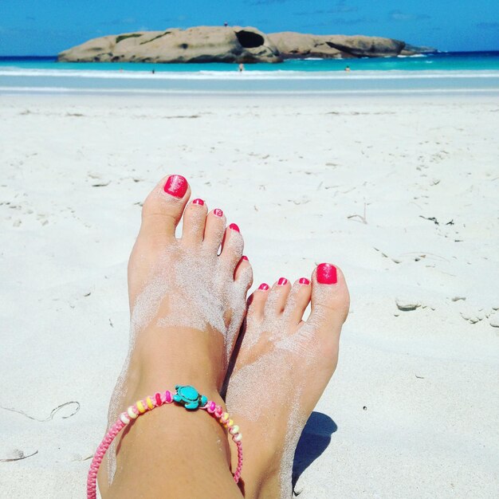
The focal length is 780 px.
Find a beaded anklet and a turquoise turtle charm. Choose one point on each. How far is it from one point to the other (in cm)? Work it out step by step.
Beaded anklet: at (151, 404), depth ~ 42.7 cm
Turquoise turtle charm: at (189, 397), depth ~ 43.0 cm
Difference in the image plane ~ 2.1 cm
Depth difference = 43.0 - 42.7 = 0.3 cm
Distance = sqrt(difference in the image plane**2 + depth difference**2) = sqrt(2.1**2 + 0.3**2) = 2.1 cm
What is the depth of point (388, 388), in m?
0.496
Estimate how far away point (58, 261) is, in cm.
64.5
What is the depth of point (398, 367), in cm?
51.1
